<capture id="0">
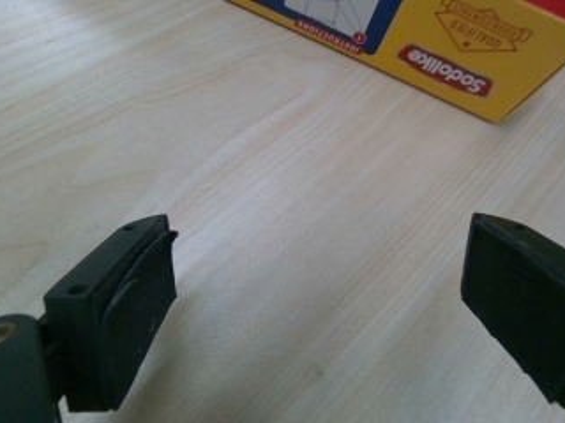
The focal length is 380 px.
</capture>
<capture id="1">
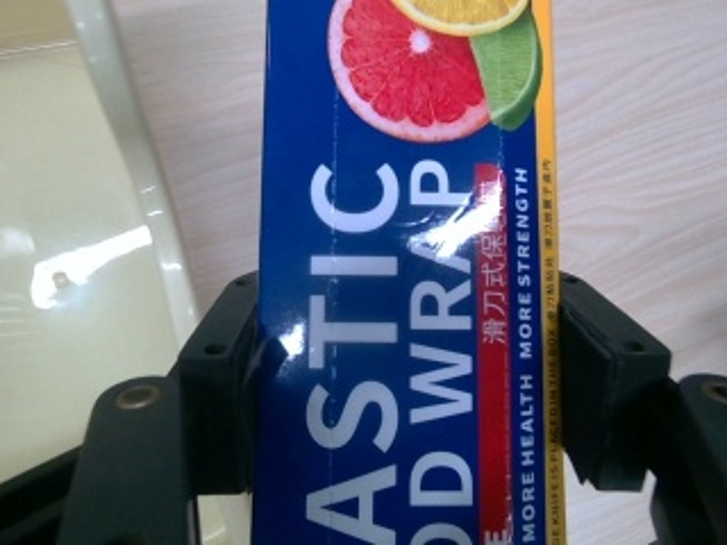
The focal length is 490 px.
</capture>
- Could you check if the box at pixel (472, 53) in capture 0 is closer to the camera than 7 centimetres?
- no
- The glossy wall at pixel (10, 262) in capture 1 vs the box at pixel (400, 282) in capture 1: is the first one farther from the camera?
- yes
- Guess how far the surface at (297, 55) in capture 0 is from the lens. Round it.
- ~17 centimetres
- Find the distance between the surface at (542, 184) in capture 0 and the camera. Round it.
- ~16 centimetres
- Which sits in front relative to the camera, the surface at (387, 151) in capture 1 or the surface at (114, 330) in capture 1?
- the surface at (387, 151) in capture 1
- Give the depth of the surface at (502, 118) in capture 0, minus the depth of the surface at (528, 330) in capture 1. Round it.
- 8 centimetres
